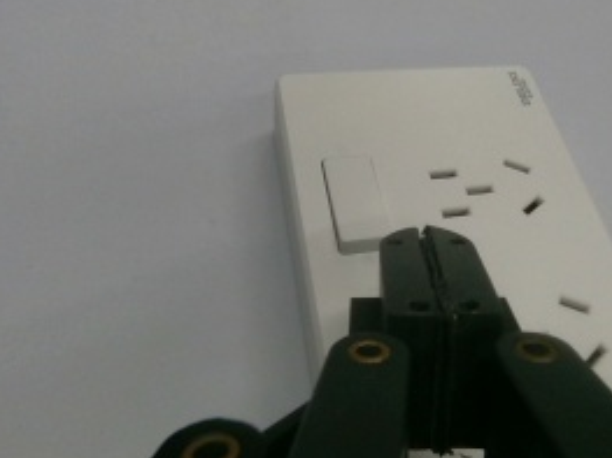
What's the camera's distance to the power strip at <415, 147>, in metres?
That's 0.146 m.
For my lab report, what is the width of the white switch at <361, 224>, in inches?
Probably around 0.5 in.
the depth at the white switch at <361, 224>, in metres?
Approximately 0.129 m.
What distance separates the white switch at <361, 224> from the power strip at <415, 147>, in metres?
It comes to 0.033 m.
